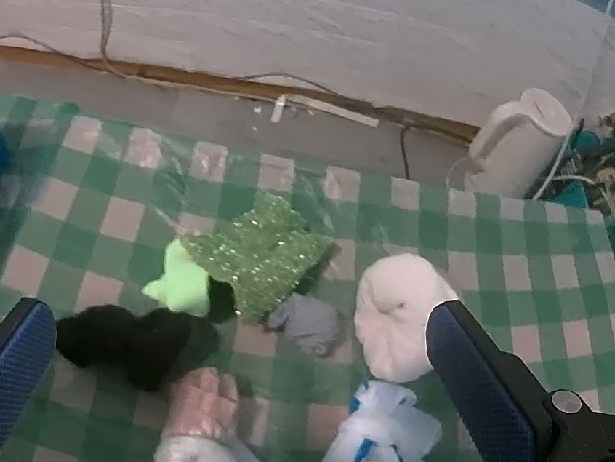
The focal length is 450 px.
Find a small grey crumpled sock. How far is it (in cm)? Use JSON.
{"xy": [307, 323], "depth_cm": 29.3}
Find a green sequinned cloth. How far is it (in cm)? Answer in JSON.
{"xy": [267, 254], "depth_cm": 32.5}
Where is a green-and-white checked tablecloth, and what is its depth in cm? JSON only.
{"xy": [86, 232], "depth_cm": 34.0}
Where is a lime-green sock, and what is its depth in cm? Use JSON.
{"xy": [180, 279], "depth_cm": 29.0}
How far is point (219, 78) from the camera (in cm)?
98.1
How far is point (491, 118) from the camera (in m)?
0.703
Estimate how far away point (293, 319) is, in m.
0.298
